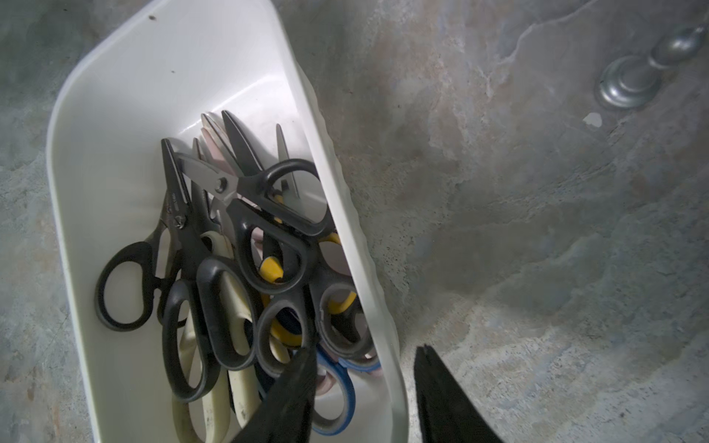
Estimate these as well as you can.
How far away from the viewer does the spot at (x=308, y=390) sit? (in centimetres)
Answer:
9.0 centimetres
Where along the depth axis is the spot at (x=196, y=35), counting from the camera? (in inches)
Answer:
5.4 inches
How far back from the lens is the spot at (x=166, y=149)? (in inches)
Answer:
6.4 inches
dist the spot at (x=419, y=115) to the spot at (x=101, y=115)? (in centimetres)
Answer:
19.4 centimetres
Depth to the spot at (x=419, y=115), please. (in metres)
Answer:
0.155 metres
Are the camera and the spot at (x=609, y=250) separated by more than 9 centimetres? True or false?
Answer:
True
